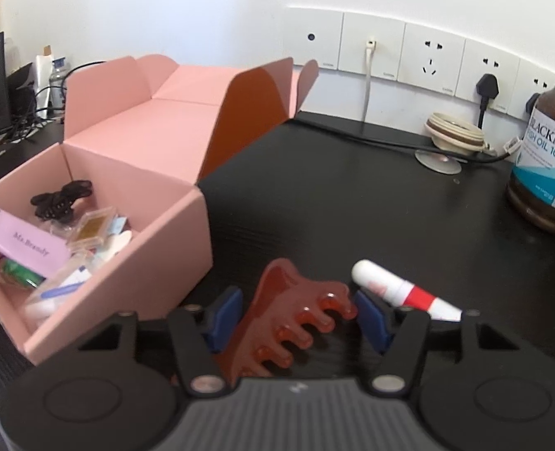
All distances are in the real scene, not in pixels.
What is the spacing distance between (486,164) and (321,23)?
0.296 meters

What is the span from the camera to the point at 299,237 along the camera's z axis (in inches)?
8.39

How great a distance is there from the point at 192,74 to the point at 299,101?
13.6 cm

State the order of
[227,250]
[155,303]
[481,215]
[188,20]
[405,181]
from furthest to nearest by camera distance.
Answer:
1. [188,20]
2. [405,181]
3. [481,215]
4. [227,250]
5. [155,303]

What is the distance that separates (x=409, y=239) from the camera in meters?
0.212

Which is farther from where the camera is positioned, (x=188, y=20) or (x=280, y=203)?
(x=188, y=20)

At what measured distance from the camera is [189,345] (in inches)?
2.87

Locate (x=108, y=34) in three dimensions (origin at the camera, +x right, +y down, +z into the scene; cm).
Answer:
(-36.3, -39.6, 47.8)

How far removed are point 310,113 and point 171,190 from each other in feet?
1.012

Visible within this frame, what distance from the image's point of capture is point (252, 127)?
0.588ft

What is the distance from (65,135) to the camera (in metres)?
0.209

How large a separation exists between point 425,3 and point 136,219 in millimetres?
421

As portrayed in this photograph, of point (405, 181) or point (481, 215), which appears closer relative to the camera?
point (481, 215)

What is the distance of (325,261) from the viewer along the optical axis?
0.195 metres

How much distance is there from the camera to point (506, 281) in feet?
0.580

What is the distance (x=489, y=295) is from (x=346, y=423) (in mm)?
183

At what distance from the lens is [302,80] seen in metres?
0.208

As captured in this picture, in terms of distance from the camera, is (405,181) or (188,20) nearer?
(405,181)

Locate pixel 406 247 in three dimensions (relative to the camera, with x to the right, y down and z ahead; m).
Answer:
(0.093, 0.016, 0.206)

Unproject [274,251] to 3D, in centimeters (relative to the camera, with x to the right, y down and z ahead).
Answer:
(-0.2, 1.7, 20.2)

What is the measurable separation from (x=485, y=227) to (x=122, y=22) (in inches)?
26.84

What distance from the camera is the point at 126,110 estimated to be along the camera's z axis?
25.8cm

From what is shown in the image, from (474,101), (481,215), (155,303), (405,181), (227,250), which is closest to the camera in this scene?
(155,303)
